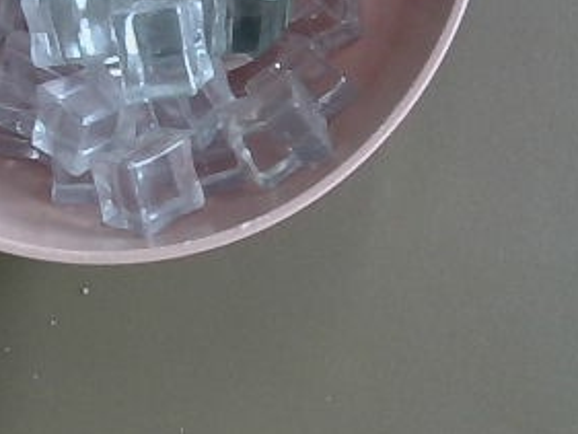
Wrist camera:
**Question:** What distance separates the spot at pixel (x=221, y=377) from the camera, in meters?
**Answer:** Somewhere near 0.347 meters.

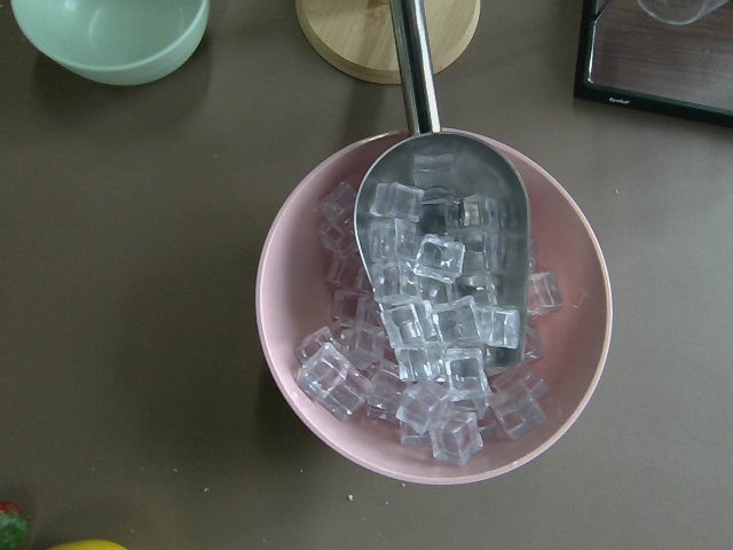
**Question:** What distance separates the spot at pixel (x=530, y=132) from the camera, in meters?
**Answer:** Somewhere near 0.426 meters.

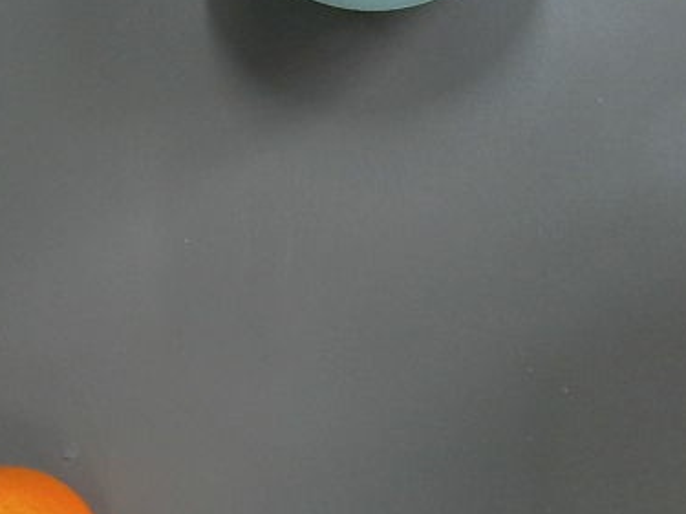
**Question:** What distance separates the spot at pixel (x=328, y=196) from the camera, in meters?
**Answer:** Somewhere near 0.328 meters.

